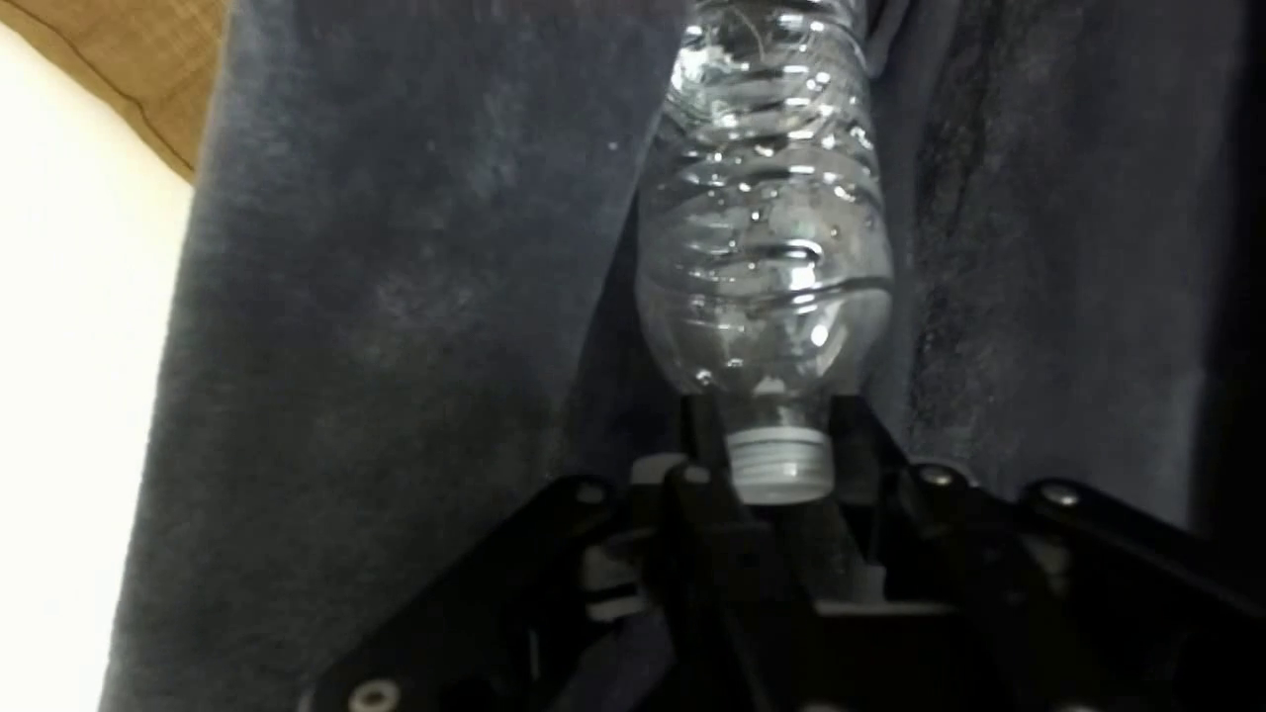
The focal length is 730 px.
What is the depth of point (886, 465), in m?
0.134
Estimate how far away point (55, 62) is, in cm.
85.2
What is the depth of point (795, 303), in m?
0.159
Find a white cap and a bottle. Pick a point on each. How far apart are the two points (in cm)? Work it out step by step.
White cap: at (779, 456), depth ≈ 15.5 cm
Bottle: at (763, 240), depth ≈ 16.3 cm
Offset in the image plane ≈ 4.8 cm
Depth offset = 16.3 − 15.5 = 0.8 cm
Distance = √(offset in the image plane² + depth offset²) = √(4.8² + 0.8²) = 4.9 cm
